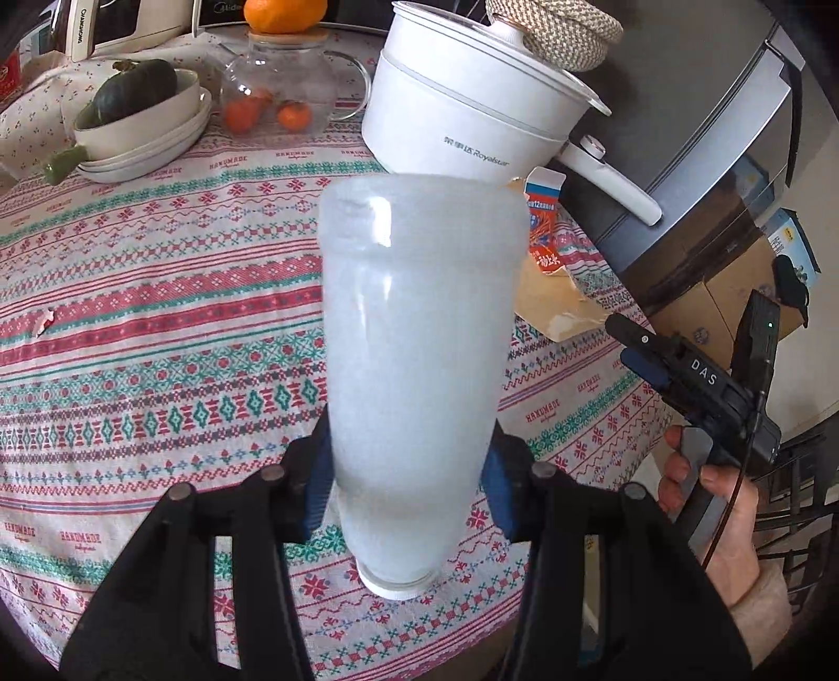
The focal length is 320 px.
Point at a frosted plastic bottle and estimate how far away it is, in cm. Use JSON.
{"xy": [415, 367], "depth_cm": 7.6}
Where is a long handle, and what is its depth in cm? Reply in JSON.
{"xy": [619, 186], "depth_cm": 31.9}
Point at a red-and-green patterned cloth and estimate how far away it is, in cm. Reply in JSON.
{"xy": [158, 325], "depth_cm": 16.9}
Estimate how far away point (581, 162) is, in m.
0.307
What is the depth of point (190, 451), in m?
0.145
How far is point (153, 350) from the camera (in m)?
0.161
